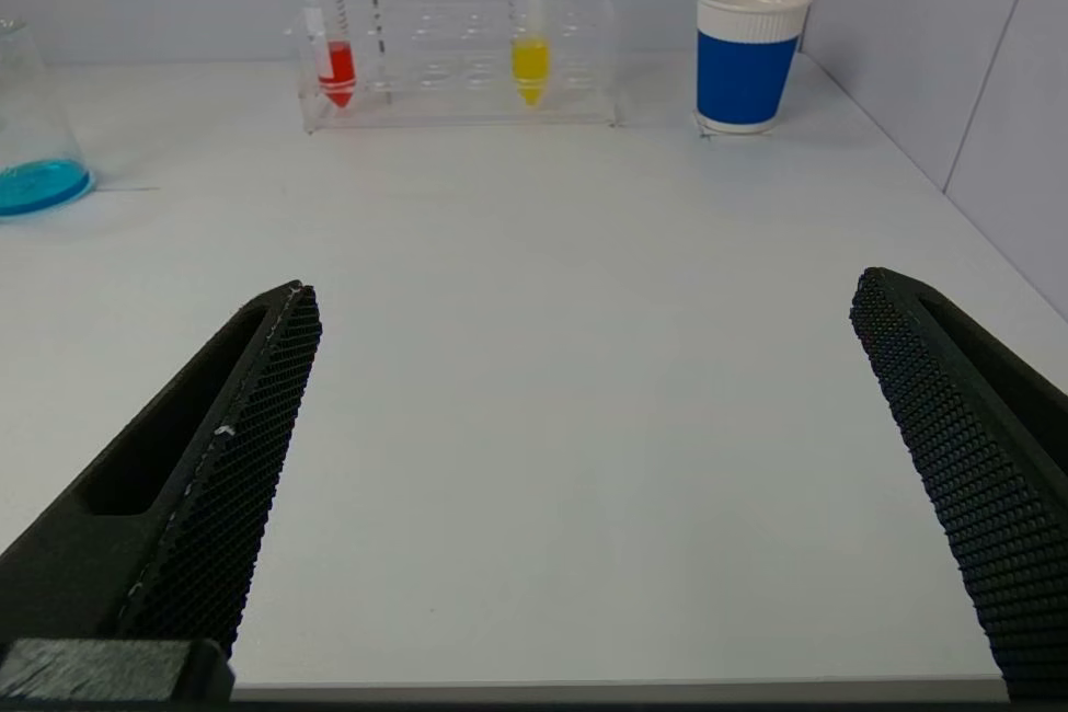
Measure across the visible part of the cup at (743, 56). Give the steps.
Real size: about 6.3 cm
Endpoints: (698, 56), (792, 56)
Size in the image = 792 - 698 = 94 px
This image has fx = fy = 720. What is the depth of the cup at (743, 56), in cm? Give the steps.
Depth = focal length * real size / size in the image = 720 * 6.3 / 94 = 48.3 cm
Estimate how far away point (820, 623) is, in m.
0.227
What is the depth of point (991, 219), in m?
0.407
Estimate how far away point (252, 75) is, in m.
0.650
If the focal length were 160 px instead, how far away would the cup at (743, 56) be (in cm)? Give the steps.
Depth = focal length * real size / size in the image = 160 * 6.3 / 94 = 10.7 cm
